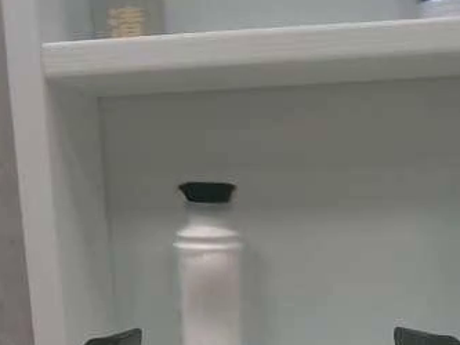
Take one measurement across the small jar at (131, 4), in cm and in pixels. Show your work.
Physical span ≈ 4.0 cm
Edge pixels: (94, 4), (163, 4)
Apparent span = 163 − 94 = 69 px
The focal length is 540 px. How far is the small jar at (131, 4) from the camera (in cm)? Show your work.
Depth = focal length × physical span / apparent span = 540 × 4.0 / 69 = 31.3 cm
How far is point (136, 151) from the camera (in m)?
0.371
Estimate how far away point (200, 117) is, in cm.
36.7
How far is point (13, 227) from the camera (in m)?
0.388
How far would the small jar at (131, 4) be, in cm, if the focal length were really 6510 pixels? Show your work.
Depth = focal length × physical span / apparent span = 6510 × 4.0 / 69 = 377.4 cm
